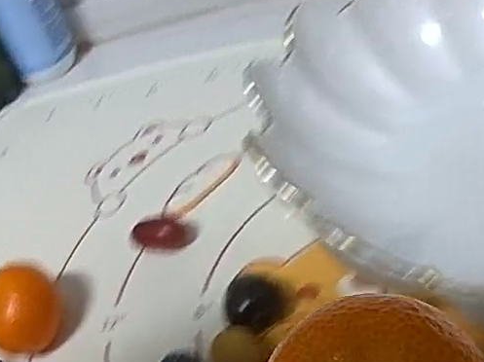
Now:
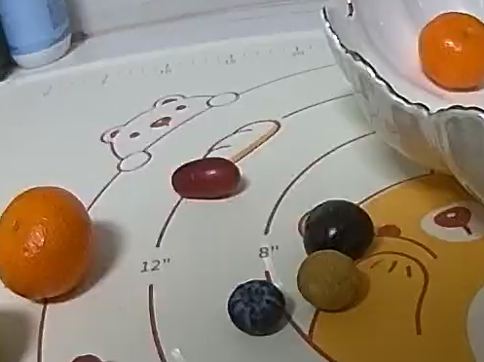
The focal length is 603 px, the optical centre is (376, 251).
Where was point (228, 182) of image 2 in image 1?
[177, 239]
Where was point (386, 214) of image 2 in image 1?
[306, 274]
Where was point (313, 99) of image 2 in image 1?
hidden
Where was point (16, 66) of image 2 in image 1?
[25, 86]
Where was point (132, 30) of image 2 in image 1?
[133, 37]
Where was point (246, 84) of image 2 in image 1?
[220, 108]
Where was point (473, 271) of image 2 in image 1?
hidden
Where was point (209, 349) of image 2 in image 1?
out of view
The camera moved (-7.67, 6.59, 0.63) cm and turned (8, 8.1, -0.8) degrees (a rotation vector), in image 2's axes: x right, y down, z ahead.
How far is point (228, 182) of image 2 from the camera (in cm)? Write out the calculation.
Same point in image 1: (177, 239)
Lens distortion: too large to triangulate
Depth by eye ≈ 27.8 cm
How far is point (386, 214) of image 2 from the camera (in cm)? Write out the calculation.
Same point in image 1: (306, 274)
Lens distortion: small
Corrected for the turn = (306, 274) rotated by (-8, -8.1, 0.8) degrees = (215, 360)
Disparity in x = 215 - 386 = -171 px
Pixels from centre = 215 - 376 = -161 px
Depth = (focal length × move right - pixels from centre × move ahead) / disparity = (603 × (-7.67) - (-161) × 0.63) / (-171) = (-4625.01 - (-101.43)) / (-171) = -4523.58 / (-171) = 26.5 cm
